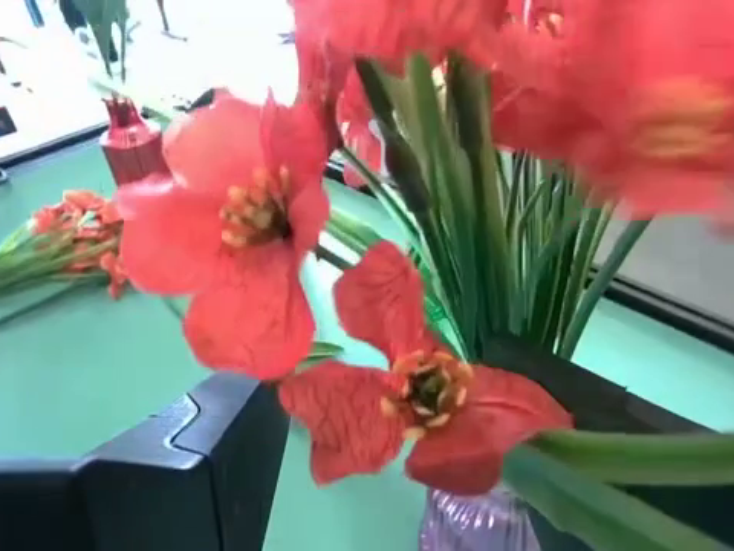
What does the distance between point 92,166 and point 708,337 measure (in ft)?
2.211

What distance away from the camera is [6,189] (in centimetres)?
58.0

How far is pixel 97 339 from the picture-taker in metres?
0.391

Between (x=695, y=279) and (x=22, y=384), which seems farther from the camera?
(x=695, y=279)

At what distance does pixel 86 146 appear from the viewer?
66.5 centimetres

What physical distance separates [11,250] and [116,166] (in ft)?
0.406

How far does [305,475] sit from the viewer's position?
0.300 meters

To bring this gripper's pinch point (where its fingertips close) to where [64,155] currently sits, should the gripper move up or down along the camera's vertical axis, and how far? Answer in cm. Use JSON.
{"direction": "up", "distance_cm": 17.7}

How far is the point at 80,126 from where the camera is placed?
0.700 metres

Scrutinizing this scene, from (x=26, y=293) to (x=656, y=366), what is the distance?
0.519 meters

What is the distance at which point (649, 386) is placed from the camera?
1.125 ft

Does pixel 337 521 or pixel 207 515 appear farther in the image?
pixel 337 521

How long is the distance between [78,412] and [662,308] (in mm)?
435

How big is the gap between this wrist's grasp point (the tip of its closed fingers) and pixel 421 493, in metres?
0.212

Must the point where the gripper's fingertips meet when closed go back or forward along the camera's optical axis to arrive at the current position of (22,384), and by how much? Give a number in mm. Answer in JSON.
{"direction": "forward", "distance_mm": 249}

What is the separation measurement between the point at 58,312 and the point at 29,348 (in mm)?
40

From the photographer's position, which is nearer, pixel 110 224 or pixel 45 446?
pixel 45 446

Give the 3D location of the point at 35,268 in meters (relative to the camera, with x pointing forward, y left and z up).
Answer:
(0.442, 0.301, 0.006)

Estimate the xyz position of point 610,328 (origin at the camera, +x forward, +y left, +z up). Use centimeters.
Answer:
(38.4, -18.7, -4.0)

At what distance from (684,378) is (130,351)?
0.404 m

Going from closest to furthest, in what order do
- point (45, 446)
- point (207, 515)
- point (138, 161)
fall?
point (207, 515) → point (45, 446) → point (138, 161)

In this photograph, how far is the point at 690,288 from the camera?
0.410 m

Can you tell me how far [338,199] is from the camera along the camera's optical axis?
52.5cm

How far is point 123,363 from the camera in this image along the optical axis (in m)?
0.371

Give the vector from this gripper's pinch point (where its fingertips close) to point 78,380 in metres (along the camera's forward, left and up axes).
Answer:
(0.251, 0.221, -0.059)

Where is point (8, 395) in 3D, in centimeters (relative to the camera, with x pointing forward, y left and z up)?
(35.1, 25.9, -8.7)

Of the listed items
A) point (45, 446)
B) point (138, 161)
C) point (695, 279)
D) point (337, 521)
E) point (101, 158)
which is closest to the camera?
point (337, 521)
